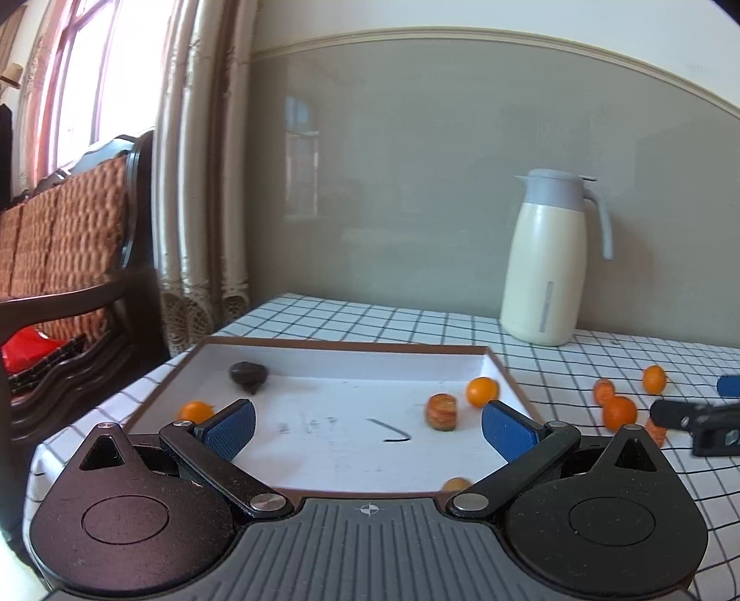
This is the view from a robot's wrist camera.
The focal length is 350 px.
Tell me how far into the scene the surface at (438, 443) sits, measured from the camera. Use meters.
The surface at (438, 443) has a depth from the camera of 0.294 m.

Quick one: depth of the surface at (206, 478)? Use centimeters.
The distance from the camera to the surface at (206, 478) is 6.7 cm.

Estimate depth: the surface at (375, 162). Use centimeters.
The surface at (375, 162) has a depth from the camera of 61.4 cm.

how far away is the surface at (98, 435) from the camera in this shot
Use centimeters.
The depth of the surface at (98, 435) is 7.2 cm.

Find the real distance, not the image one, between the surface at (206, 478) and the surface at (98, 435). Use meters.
The straight-line distance between the surface at (206, 478) and the surface at (98, 435) is 0.041 m.

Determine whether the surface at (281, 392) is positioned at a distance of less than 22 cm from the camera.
No.

